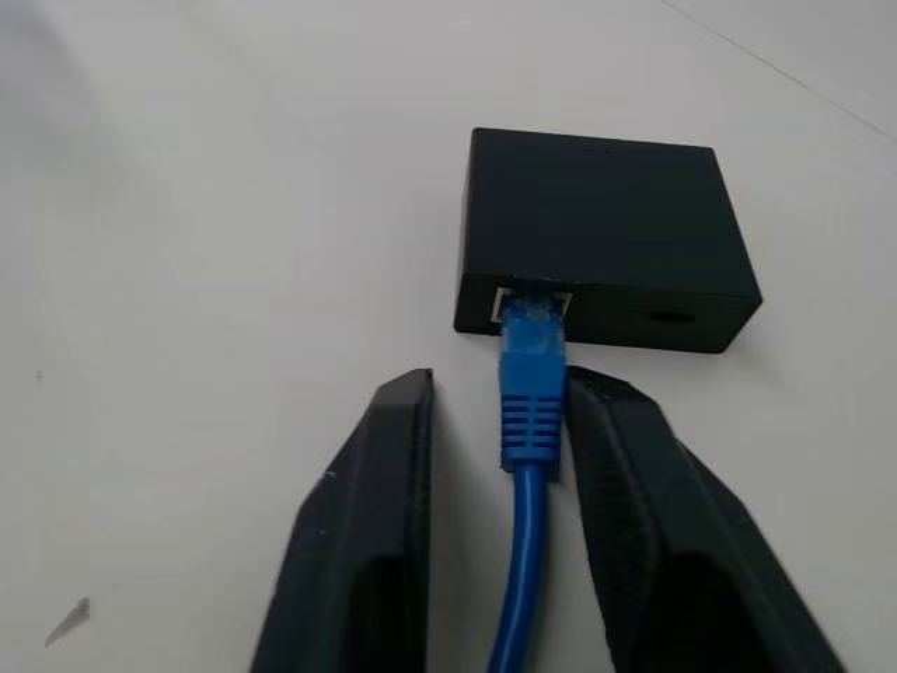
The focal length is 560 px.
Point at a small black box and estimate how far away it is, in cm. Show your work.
Pixel: (571, 202)
Opposite edges: (465, 229), (745, 253)
Span in the image = sqrt((745 - 465)^2 + (253 - 229)^2) = 281 px
Physical span ≈ 5.2 cm
Distance from the camera = focal length * physical span / span in the image = 560 * 5.2 / 281 = 10.4 cm
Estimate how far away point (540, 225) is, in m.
0.102
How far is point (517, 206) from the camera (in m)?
0.104
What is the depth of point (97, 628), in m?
0.080
